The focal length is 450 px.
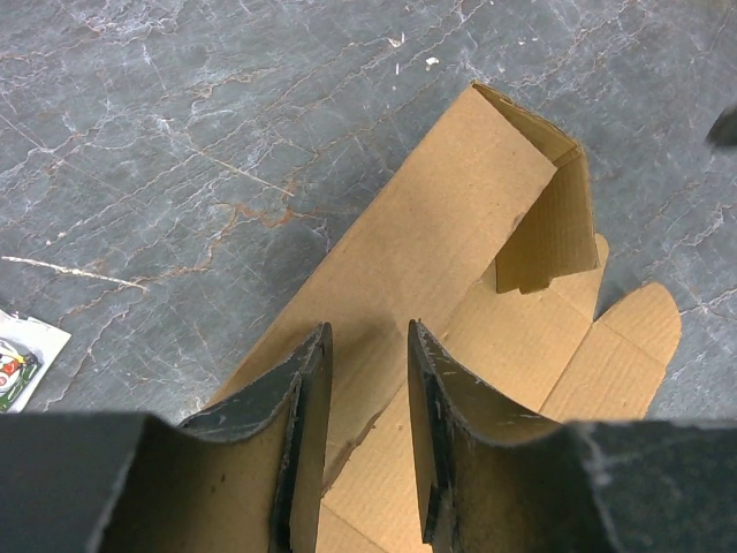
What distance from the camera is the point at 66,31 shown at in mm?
240

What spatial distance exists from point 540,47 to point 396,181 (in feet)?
0.654

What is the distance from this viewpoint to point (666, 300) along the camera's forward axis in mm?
277

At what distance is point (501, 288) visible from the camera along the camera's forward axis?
252mm

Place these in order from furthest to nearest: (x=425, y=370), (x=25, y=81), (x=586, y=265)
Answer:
(x=25, y=81) > (x=586, y=265) > (x=425, y=370)

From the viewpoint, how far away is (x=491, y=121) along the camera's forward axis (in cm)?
17.7

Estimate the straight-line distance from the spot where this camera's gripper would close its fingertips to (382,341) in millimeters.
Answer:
10

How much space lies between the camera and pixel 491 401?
0.084m

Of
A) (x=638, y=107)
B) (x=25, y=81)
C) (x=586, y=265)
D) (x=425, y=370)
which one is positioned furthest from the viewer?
(x=638, y=107)

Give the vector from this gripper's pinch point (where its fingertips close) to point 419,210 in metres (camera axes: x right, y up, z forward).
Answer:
(0.019, 0.044, 0.017)

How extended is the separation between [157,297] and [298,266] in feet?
0.239

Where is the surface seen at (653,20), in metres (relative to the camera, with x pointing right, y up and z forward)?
(0.195, 0.181, 0.314)

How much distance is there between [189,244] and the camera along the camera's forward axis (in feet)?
0.769

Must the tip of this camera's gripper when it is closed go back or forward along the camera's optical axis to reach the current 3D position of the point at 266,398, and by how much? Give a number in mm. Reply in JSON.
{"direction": "back", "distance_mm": 63}

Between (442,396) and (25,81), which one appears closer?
(442,396)

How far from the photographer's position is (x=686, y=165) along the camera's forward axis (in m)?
0.300

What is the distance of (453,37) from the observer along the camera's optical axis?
0.927 feet

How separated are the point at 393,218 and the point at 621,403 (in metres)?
0.190

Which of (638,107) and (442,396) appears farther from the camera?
(638,107)

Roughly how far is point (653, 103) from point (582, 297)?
0.150 metres

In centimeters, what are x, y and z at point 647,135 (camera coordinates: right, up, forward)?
(18.1, 9.5, 29.8)

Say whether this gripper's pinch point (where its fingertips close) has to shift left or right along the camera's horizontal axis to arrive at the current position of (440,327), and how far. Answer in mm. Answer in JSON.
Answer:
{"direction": "right", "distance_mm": 26}

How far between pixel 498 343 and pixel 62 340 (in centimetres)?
22.3

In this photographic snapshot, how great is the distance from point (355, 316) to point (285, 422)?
0.084m

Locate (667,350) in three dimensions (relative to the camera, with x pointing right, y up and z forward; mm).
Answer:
(176, -44, 270)

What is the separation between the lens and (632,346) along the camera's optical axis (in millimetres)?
266
